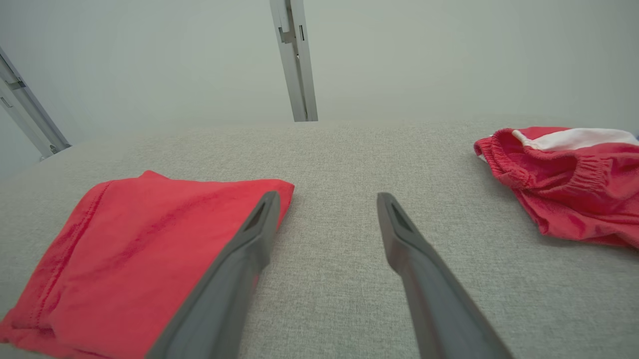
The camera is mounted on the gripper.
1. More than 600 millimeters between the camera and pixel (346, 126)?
No.
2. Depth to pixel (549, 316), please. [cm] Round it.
15
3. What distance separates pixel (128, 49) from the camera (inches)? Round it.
28
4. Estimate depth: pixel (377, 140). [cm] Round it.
34
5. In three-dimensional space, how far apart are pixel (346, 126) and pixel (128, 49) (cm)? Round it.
74
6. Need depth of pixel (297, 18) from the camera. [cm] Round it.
61
